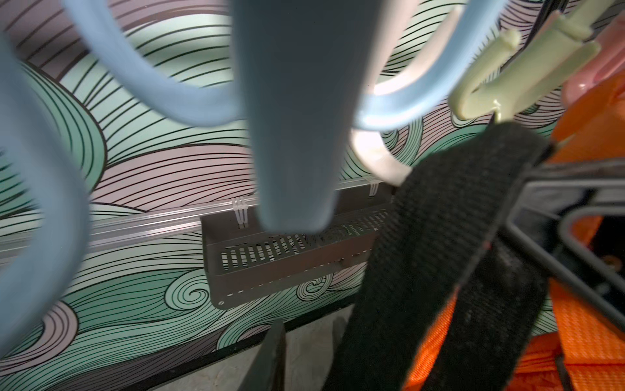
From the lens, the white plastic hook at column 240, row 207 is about thirty-seven centimetres away.
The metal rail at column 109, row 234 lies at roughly thirty-one centimetres from the camera.
